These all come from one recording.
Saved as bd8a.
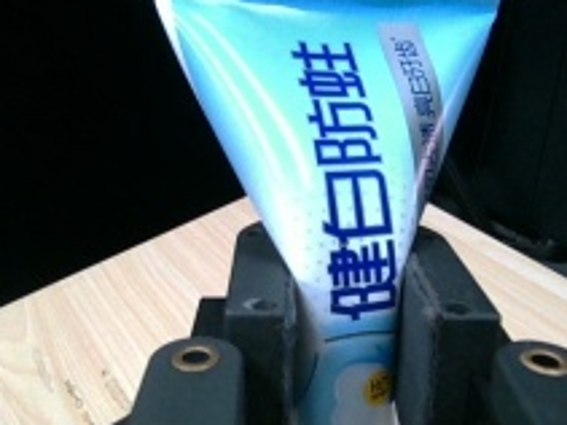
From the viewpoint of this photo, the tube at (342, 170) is 3 inches away.
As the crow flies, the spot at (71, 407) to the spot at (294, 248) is 13 inches.
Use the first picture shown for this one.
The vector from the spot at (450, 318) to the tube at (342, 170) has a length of 1 inch.
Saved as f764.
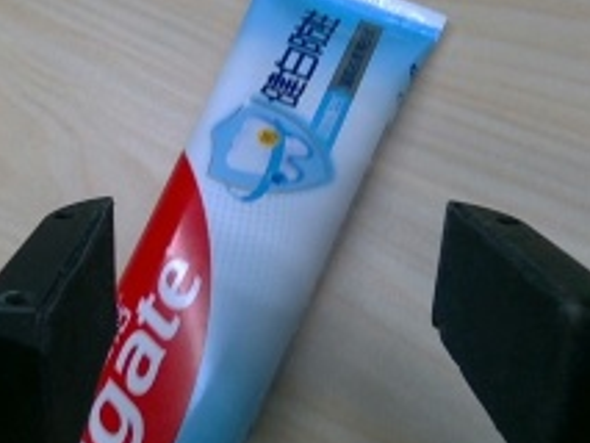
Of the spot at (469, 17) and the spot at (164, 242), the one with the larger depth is the spot at (469, 17).
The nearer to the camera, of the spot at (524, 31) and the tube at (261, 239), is the tube at (261, 239).
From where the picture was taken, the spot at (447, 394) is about 6 inches away.
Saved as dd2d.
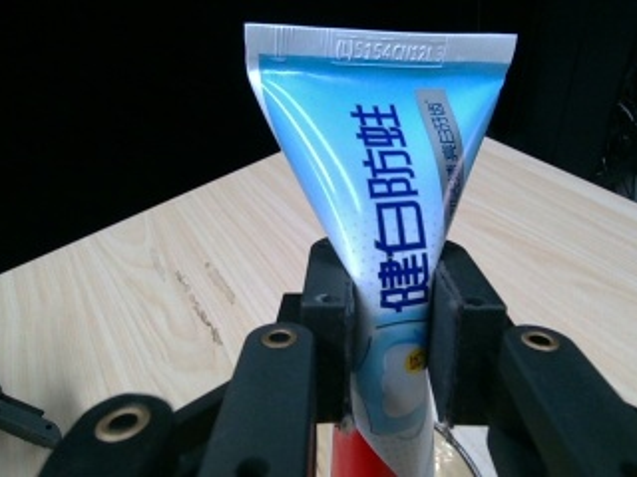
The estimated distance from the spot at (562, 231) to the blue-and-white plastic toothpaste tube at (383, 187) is 12 inches.
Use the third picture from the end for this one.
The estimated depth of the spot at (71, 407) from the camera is 15 inches.
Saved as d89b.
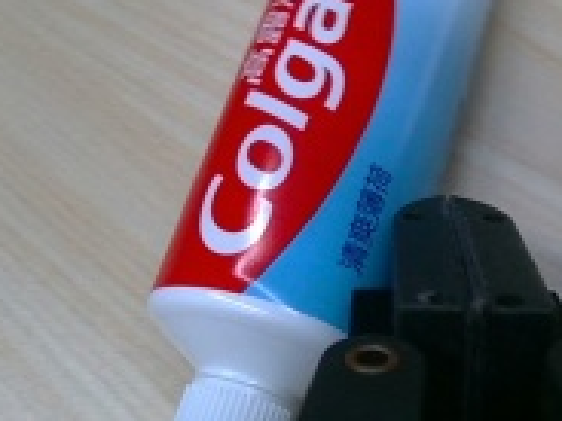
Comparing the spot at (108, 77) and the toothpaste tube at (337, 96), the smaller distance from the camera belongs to the toothpaste tube at (337, 96).
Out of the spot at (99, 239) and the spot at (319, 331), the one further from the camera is the spot at (99, 239).
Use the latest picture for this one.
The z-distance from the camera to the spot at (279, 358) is 4 inches.
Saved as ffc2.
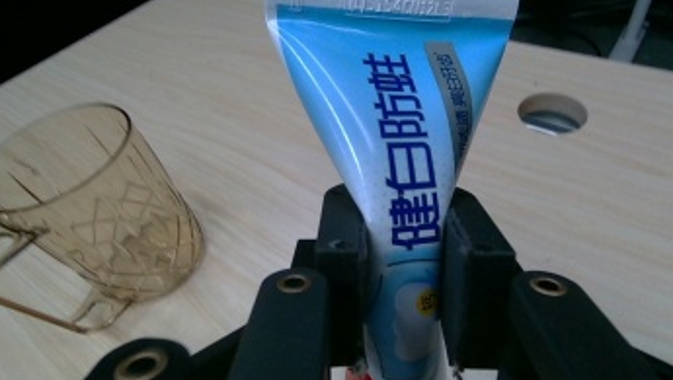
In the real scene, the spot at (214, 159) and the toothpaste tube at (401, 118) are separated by 11 inches, point to point.
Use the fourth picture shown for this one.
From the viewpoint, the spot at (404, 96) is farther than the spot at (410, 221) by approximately 1 inch.
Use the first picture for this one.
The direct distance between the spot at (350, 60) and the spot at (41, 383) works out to 15 inches.
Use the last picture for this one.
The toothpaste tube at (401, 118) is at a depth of 3 inches.
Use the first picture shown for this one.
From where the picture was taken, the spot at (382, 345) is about 3 inches away.
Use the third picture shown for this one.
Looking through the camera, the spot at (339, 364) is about 3 inches away.
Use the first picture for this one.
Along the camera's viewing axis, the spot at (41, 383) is 15 inches out.
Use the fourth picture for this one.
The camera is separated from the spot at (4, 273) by 6 inches.
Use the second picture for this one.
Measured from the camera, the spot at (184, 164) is 6 inches away.
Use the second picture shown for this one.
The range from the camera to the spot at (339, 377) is 6 inches.
